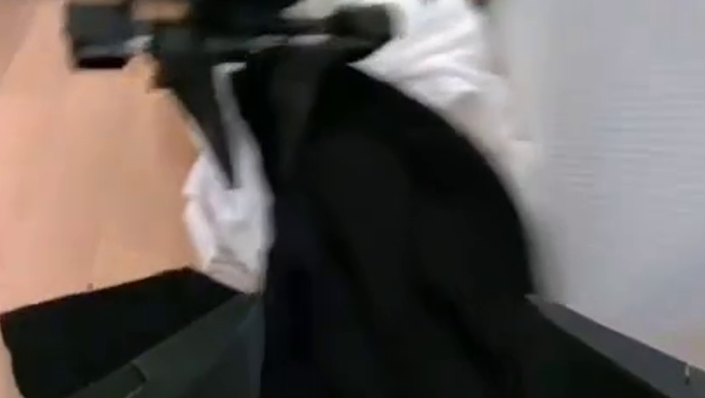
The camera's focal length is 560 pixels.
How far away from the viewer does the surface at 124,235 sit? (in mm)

roughly 351 millimeters

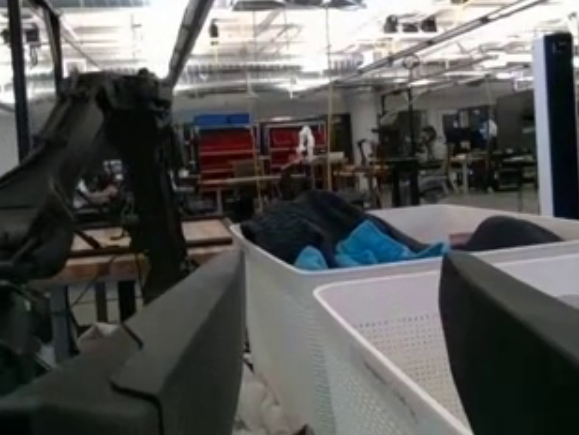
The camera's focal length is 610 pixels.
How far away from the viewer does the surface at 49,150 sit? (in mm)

roughly 514 millimeters

